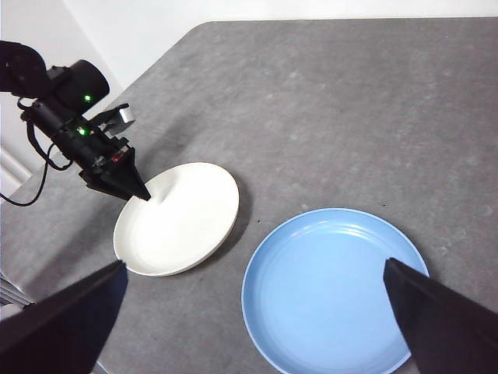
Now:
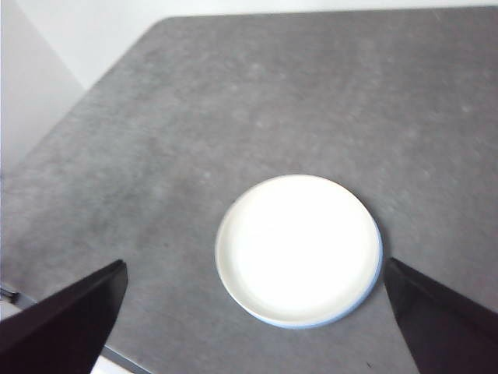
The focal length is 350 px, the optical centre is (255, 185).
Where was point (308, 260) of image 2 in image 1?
[339, 300]
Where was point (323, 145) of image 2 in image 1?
[364, 165]
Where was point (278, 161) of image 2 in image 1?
[312, 180]
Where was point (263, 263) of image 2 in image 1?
[286, 298]
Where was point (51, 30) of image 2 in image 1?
[94, 31]
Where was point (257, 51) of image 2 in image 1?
[297, 59]
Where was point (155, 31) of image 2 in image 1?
[193, 35]
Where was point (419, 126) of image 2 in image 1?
[481, 151]
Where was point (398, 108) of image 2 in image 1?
[455, 129]
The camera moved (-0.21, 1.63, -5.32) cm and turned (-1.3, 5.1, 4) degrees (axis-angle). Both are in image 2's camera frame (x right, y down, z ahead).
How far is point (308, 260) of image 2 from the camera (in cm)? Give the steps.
In image 1: (339, 300)
Lens distortion: small
Without the rotation = (339, 300) rotated by (1.3, -5.1, -4) degrees = (314, 284)
Shift in y = 284 − 260 = 24 px
Pixels from centre = 284 − 185 = 99 px
Depth = (focal length × move down − pixels from centre × move ahead) ÷ shift = (350 × 1.63 − 99 × (-5.32)) ÷ 24 = (570.5 − (-526.68)) ÷ 24 = 1097.18 ÷ 24 = 45.7 cm
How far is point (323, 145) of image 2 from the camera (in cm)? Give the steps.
In image 1: (364, 165)
Lens distortion: small
Without the rotation = (364, 165) rotated by (1.3, -5.1, -4) degrees = (329, 151)
Shift in x = 329 − 323 = 6 px, too small to triangulate
Depth ≈ 56.2 cm
